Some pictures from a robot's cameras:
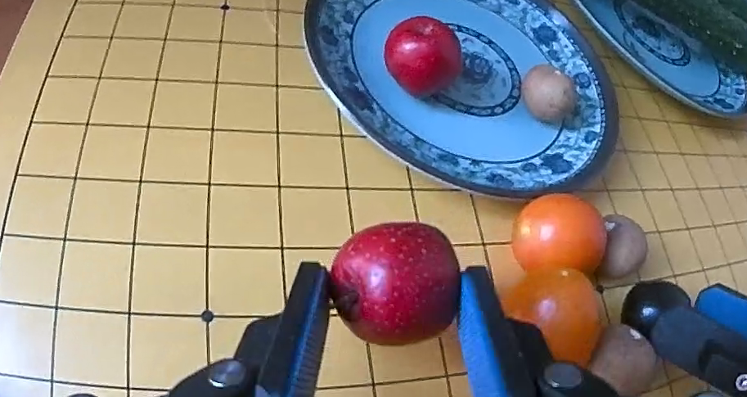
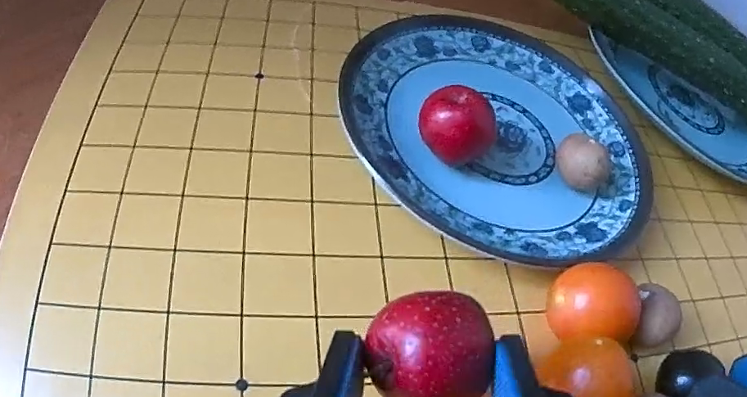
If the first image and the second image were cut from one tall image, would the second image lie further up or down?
Up.
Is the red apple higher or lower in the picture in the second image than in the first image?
Lower.
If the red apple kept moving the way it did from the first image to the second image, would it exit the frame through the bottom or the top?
The bottom.
